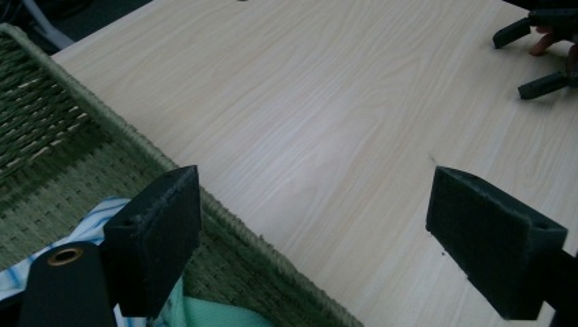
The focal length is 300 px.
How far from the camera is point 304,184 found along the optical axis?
0.948 feet

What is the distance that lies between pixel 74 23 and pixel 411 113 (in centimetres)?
173.8

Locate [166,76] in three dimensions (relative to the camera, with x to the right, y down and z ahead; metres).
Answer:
(-0.148, -0.105, 0.356)

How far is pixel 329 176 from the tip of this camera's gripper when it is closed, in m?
0.183

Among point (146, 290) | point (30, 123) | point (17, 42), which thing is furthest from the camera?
point (30, 123)

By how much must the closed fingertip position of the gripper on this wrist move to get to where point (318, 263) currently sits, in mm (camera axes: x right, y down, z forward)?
(15, 78, 139)

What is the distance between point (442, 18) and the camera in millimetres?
436

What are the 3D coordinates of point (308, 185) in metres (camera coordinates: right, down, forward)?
(0.019, 0.022, 0.288)

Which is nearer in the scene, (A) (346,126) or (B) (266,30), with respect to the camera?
(A) (346,126)

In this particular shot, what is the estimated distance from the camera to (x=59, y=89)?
0.868 feet

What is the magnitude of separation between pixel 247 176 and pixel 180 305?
126mm

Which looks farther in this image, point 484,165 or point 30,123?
point 484,165

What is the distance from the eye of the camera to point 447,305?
0.785ft

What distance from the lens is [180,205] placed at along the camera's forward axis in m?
0.082

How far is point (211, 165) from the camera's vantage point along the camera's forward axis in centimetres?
29.6

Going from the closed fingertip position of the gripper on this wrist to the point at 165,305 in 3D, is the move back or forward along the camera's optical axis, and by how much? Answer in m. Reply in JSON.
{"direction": "forward", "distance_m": 0.094}

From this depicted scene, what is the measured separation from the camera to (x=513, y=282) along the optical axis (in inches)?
2.60

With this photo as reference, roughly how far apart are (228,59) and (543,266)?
372 mm

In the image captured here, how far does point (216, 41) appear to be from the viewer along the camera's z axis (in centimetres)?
39.2

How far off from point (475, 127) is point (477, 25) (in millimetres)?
200

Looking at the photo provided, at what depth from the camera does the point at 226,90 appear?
347 millimetres

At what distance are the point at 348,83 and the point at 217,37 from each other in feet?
0.613

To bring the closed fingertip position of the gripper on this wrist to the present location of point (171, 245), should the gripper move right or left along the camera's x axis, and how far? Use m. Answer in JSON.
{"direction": "left", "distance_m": 0.040}

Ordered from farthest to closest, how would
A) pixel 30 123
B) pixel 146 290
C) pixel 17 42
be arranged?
pixel 30 123 → pixel 17 42 → pixel 146 290

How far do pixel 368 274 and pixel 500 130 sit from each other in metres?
0.233

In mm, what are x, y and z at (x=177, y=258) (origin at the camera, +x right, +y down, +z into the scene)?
(-30, 26, 80)

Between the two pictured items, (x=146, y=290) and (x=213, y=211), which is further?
(x=213, y=211)
